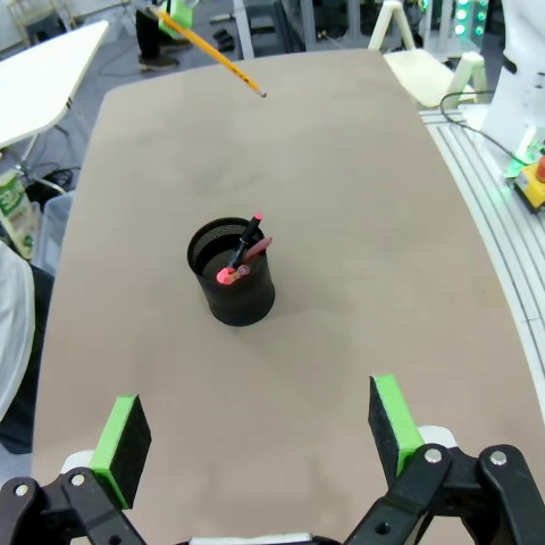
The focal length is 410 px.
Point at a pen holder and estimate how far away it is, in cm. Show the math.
Position in the image: (240, 303)
Endpoints: (209, 222), (256, 321)
Span in pixels = √((256 - 209)² + (321 - 222)²) = 110 px
Actual span ≈ 12.4 cm
Depth = focal length · actual span / span in pixels = 410 · 12.4 / 110 = 46.2 cm
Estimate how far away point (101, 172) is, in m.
0.663
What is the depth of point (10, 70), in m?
1.029
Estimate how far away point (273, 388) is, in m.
0.438
